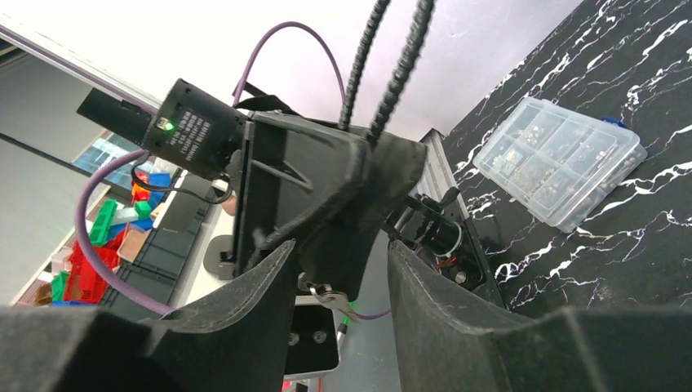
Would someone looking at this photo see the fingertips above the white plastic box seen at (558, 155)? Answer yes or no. No.
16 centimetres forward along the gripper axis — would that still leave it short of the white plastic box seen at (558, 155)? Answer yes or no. Yes.
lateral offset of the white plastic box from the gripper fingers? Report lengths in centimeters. 28.6 centimetres right, approximately.
